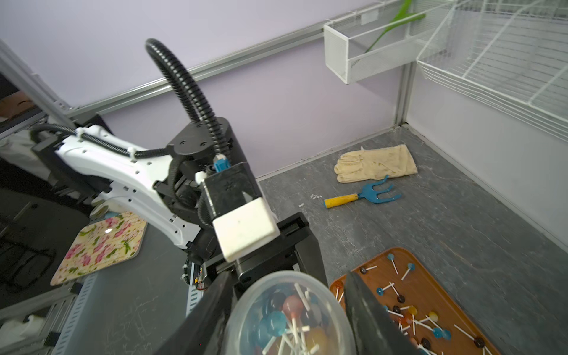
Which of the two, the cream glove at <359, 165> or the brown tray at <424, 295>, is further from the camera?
the cream glove
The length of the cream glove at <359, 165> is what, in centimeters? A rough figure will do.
about 25 cm
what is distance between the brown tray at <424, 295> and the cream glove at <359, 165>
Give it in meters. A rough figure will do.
about 0.37 m
